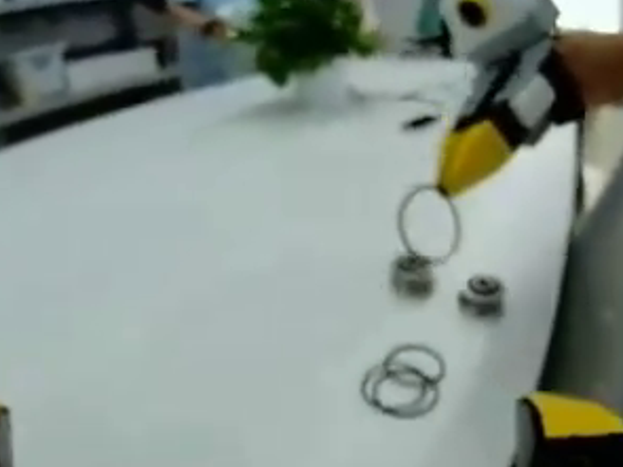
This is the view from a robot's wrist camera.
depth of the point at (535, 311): 35.5 cm
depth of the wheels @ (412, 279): 38.7 cm
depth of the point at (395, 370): 30.9 cm
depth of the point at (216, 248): 47.5 cm
